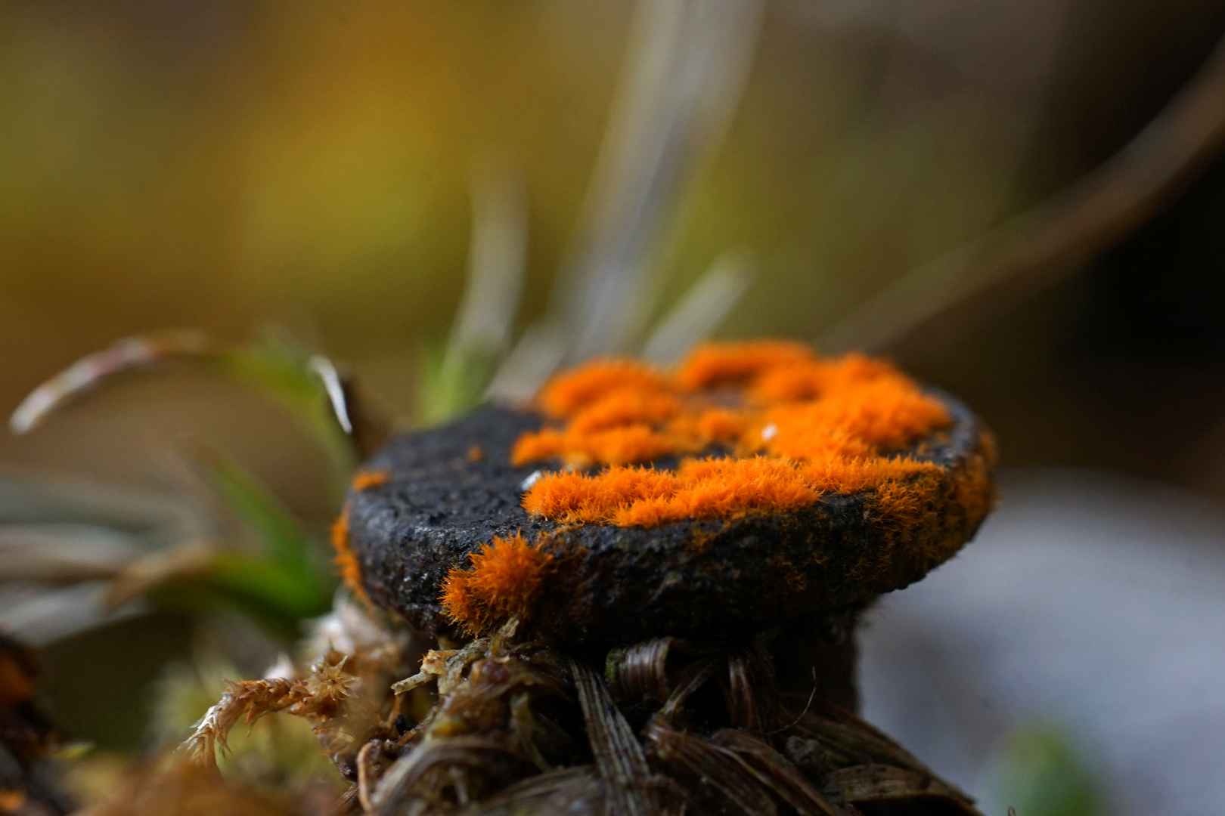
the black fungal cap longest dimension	2.1 centimetres
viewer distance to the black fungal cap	3.9 centimetres
